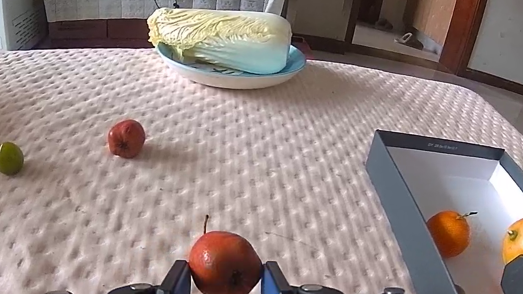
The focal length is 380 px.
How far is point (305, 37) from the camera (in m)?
2.096
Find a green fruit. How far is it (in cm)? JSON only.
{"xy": [8, 158], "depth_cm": 28.1}
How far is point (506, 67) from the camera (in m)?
2.236
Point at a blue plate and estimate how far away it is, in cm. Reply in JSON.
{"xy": [228, 78], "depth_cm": 42.7}
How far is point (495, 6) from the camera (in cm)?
193.6
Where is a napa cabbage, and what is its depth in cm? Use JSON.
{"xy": [223, 39], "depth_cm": 45.3}
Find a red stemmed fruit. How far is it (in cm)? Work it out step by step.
Location: (225, 266)
Edges: (192, 247), (255, 285)
Size in the image = sqrt((255 - 192)**2 + (285 - 247)**2) = 74 px
Real size ~ 3.0 cm
Depth = focal length * real size / size in the image = 380 * 3.0 / 74 = 15.4 cm
